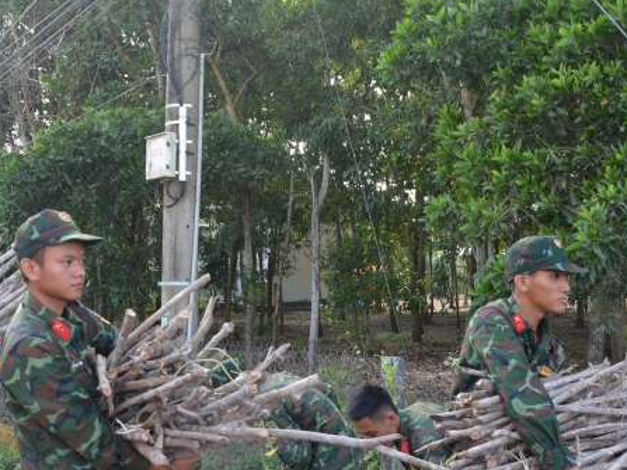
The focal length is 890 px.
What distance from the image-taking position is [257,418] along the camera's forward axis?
373cm

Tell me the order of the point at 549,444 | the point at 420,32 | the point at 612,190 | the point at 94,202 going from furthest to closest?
1. the point at 94,202
2. the point at 420,32
3. the point at 612,190
4. the point at 549,444

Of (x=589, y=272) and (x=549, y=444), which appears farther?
(x=589, y=272)

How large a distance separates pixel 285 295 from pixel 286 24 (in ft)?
66.1

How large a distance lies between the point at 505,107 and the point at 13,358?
4.94 m

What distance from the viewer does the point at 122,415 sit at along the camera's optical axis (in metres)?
3.58

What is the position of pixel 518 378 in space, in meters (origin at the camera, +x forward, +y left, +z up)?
(3.79, -0.85, -0.60)

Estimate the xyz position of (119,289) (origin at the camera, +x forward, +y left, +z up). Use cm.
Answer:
(1239, 271, -77)

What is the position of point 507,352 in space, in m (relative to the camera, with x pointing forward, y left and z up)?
(3.87, -0.82, -0.50)

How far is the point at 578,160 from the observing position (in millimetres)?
6976

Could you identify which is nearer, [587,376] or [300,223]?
[587,376]

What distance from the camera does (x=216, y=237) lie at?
651 inches

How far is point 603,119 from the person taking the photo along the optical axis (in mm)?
6983

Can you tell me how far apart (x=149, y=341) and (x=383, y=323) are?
2200 centimetres

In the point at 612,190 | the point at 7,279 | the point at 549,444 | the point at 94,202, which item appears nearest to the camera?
the point at 549,444

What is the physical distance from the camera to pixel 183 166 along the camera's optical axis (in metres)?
7.18

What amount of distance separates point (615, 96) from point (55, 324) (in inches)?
193

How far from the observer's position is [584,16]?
7.11m

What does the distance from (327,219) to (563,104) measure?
34.9 feet

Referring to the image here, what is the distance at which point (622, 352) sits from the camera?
8231 mm

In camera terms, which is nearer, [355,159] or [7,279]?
[7,279]

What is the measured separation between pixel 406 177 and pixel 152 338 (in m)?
10.7

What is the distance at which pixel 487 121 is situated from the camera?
740cm
